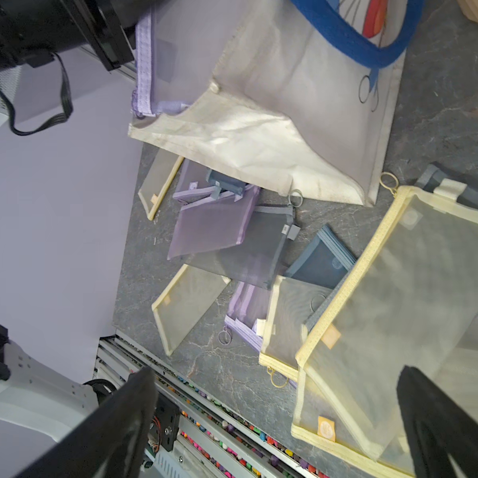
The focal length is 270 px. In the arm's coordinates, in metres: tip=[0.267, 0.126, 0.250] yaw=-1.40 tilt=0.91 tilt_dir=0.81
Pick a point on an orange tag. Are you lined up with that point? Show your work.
Orange tag: at (331, 335)
Spot straight below the gripper: (417, 329)
Gap right in the image: about -0.100 m
Gap up in the image: about -0.013 m
Image right, in the arm's axes = (cos(yaw), sin(yaw)) = (cos(-1.40), sin(-1.40)) = (0.170, -0.985)
Image up, in the arm's axes = (-sin(yaw), cos(yaw)) = (0.985, 0.170)
Move = gap right * image right + gap up * image up = -0.100 * (0.170, -0.985) + (-0.013) * (0.985, 0.170) = (-0.030, 0.096) m
Target = tip + move = (0.267, 0.126) + (-0.030, 0.096) = (0.237, 0.222) m
Length of the move = sqrt((-0.030)^2 + 0.096^2) = 0.101 m
Lined up (within 0.02 m)? 0.101 >= 0.02, so no
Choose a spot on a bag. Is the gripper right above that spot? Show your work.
Bag: at (286, 123)
Spot straight below the gripper: (417, 329)
Gap right in the image: about -0.042 m
Gap up in the image: about 0.149 m
Image right, in the arm's axes = (cos(yaw), sin(yaw)) = (cos(-1.40), sin(-1.40)) = (0.170, -0.985)
Image up, in the arm's axes = (-sin(yaw), cos(yaw)) = (0.985, 0.170)
Move = gap right * image right + gap up * image up = -0.042 * (0.170, -0.985) + 0.149 * (0.985, 0.170) = (0.140, 0.067) m
Target = tip + move = (0.267, 0.126) + (0.140, 0.067) = (0.407, 0.193) m
Length of the move = sqrt(0.140^2 + 0.067^2) = 0.155 m
Lined up (within 0.02 m)? 0.155 >= 0.02, so no
